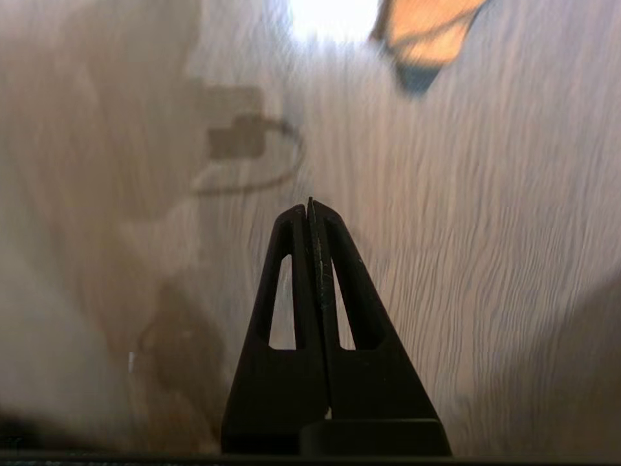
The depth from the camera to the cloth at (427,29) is 32.6 centimeters.
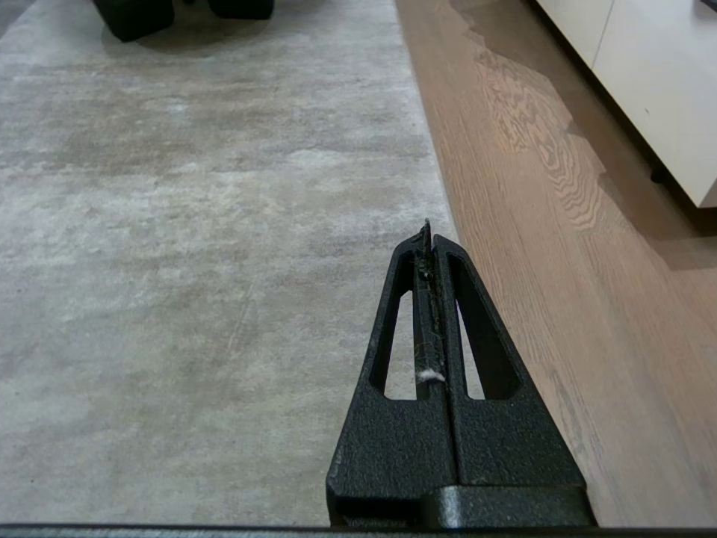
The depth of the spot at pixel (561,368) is 83.9 centimeters.
